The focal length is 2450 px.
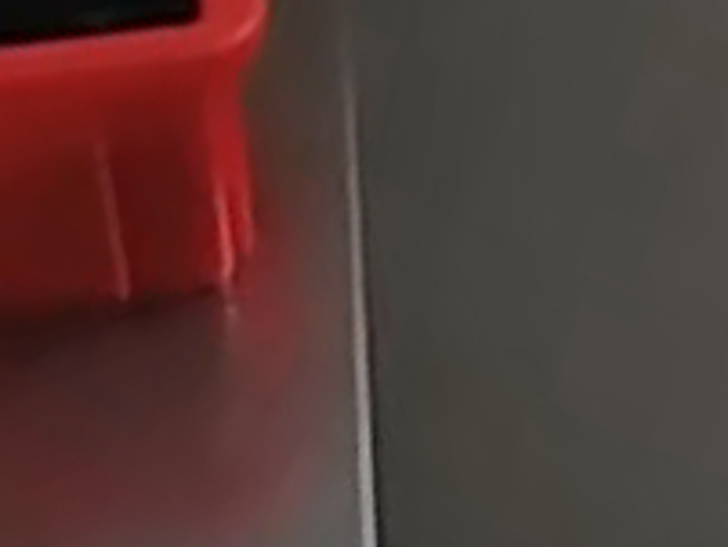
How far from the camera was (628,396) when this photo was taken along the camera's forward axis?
0.807m

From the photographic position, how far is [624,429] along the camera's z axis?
810mm

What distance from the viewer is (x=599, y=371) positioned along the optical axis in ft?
2.640

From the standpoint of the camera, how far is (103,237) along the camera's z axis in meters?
0.432

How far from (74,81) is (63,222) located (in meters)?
0.033

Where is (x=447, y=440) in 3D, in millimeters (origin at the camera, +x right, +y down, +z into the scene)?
(27, 54, 804)

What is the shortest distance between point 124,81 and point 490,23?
42.2 cm

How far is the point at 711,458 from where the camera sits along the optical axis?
0.815 m

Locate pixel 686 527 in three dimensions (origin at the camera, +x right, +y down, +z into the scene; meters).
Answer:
(0.105, 0.083, 0.818)

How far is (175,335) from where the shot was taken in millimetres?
447

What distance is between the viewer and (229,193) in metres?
0.432

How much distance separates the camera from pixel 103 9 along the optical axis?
0.444 meters

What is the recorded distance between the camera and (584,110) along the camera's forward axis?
0.827 m

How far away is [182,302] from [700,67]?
390 mm

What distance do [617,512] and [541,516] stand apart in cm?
2.5

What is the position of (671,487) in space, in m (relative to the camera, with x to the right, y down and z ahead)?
(0.100, 0.070, 0.816)
